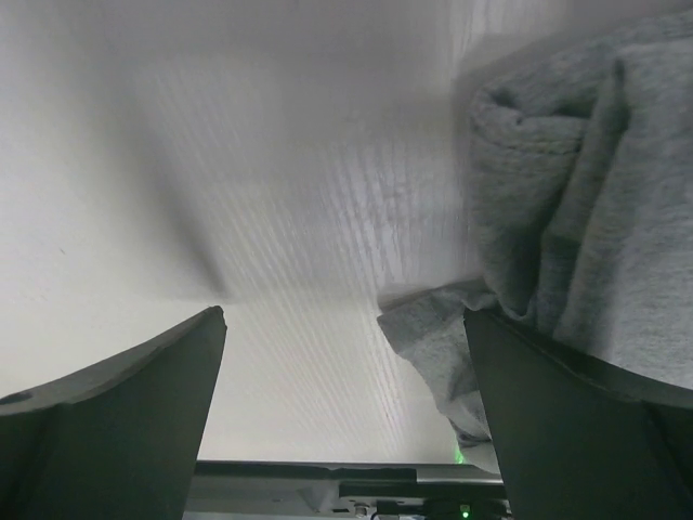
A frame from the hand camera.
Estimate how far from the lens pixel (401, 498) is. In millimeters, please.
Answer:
348
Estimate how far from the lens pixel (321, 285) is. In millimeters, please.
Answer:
149
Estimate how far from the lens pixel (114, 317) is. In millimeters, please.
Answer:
181
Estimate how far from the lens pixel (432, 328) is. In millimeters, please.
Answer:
152
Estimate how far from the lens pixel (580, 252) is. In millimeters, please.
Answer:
98
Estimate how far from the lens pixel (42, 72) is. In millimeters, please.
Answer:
97
